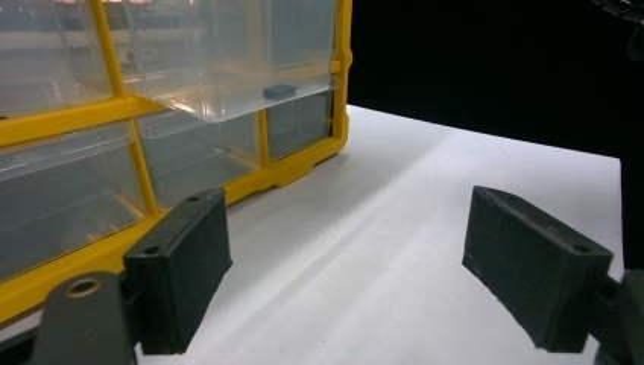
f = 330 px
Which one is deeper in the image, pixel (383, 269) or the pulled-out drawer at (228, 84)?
pixel (383, 269)
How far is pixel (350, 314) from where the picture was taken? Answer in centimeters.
21.8
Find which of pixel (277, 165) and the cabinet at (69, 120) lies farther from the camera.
pixel (277, 165)
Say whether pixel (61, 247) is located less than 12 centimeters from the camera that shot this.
No.
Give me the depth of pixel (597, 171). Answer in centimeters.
41.9
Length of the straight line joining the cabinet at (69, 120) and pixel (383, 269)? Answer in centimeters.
23.2
